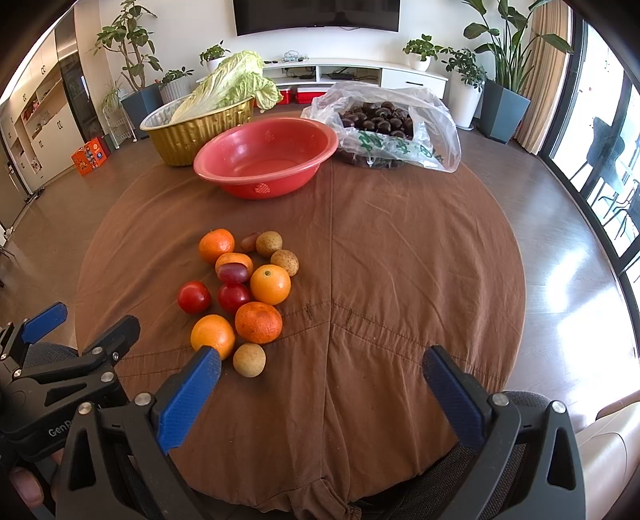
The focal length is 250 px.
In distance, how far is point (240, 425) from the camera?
0.159 metres

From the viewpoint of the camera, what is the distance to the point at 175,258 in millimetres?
251

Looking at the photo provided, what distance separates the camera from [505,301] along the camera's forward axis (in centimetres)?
21.2

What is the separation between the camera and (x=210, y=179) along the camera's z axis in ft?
0.786

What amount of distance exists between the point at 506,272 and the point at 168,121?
67.9cm

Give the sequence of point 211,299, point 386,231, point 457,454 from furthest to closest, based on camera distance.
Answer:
1. point 386,231
2. point 211,299
3. point 457,454

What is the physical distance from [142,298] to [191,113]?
321 millimetres

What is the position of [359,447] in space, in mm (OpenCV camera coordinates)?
(29, 126, 150)

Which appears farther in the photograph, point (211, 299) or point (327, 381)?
point (211, 299)

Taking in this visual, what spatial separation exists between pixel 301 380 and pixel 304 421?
3.3 cm

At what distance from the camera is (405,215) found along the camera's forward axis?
28.2 cm

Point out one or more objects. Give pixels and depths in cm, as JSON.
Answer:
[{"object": "red plastic basin", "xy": [266, 160], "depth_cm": 35.6}]

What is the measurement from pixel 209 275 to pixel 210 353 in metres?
0.159

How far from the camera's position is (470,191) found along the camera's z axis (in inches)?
12.53

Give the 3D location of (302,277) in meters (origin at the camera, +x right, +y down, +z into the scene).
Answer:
(-0.017, 0.000, 0.234)

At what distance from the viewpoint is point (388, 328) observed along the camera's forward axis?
0.203 meters

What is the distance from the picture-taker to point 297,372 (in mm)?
183

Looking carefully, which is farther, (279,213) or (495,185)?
(495,185)
